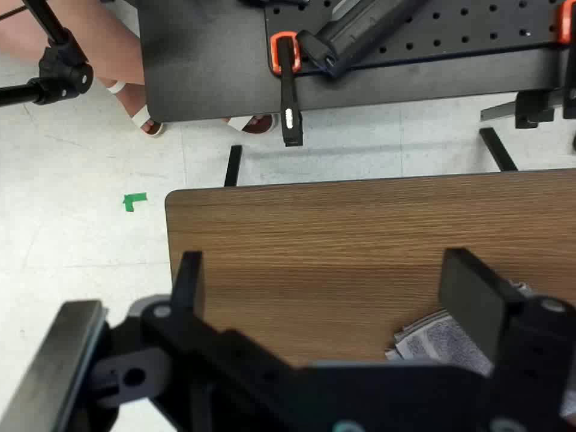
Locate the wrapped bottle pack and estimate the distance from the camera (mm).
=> I don't see a wrapped bottle pack.
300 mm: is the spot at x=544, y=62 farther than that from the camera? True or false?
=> true
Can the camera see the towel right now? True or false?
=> true
